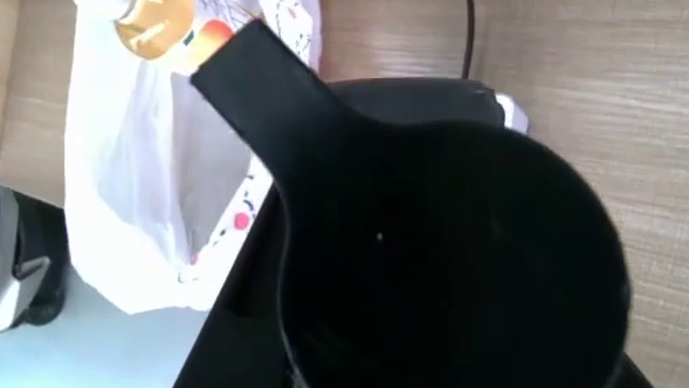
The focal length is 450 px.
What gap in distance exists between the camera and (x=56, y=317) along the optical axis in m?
1.773

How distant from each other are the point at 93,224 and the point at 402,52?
31.0 cm

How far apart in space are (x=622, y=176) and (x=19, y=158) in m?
0.746

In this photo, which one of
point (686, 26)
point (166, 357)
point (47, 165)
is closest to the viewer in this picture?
point (686, 26)

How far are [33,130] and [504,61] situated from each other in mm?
640

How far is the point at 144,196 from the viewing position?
437 mm

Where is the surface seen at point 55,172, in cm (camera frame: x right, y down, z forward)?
(-39.0, -3.0, 59.3)

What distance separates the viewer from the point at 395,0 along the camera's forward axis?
37.8cm

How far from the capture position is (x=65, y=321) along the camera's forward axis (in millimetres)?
1748

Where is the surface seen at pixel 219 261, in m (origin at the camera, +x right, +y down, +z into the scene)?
(-0.099, 0.054, 0.353)

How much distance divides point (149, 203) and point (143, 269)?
67mm

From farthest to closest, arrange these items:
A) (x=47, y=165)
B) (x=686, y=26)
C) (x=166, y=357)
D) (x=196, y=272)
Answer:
(x=166, y=357), (x=47, y=165), (x=196, y=272), (x=686, y=26)

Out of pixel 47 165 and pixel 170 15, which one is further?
pixel 47 165

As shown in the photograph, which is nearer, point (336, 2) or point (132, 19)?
point (132, 19)

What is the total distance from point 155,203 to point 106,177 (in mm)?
54

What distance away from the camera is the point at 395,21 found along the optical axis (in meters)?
0.376

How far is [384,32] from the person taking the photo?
38.0 centimetres

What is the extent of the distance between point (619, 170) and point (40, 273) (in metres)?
1.928

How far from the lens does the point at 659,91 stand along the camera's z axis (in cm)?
28.2

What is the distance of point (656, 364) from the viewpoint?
0.268 metres

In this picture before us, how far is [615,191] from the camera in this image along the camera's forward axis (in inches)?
11.31

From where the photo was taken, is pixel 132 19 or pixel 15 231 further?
pixel 15 231

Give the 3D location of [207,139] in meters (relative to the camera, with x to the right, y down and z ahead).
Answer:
(-0.140, -0.056, 0.457)
